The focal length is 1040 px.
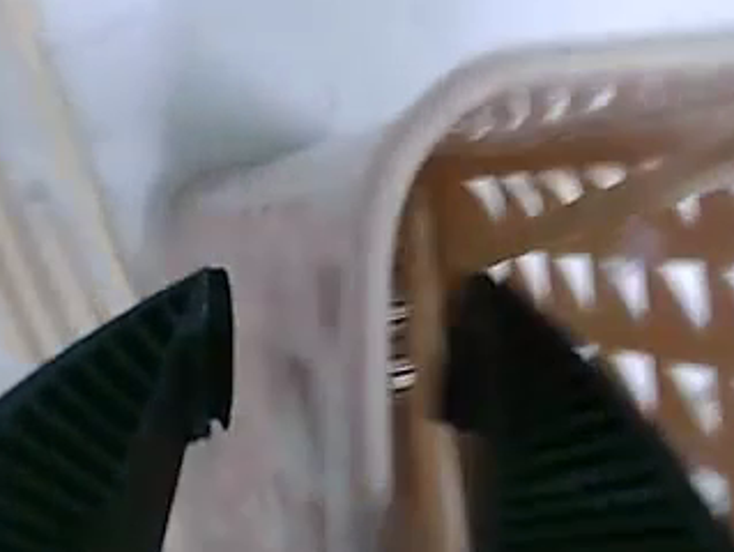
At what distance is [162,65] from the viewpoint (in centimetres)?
24.6

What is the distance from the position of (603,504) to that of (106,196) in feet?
0.558

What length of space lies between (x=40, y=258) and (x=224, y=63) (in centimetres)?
6.5

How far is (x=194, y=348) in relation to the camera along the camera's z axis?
12.4 centimetres

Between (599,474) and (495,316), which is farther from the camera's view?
(495,316)

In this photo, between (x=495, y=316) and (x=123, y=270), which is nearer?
(x=495, y=316)

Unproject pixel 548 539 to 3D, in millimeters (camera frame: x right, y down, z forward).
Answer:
(15, 22, 92)

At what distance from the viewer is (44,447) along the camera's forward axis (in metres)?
0.101

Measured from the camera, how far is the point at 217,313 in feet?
0.429

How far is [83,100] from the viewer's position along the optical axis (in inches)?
9.42

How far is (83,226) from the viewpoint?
9.49 inches

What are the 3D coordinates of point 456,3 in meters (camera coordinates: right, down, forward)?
(0.023, -0.070, 0.266)

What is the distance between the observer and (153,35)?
0.244 meters

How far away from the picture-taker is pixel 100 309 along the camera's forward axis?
242 mm

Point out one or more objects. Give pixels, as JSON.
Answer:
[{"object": "chopstick", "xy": [426, 389]}]

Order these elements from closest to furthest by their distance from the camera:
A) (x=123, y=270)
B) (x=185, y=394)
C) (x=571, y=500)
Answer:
1. (x=571, y=500)
2. (x=185, y=394)
3. (x=123, y=270)

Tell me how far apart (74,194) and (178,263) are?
2.9 centimetres
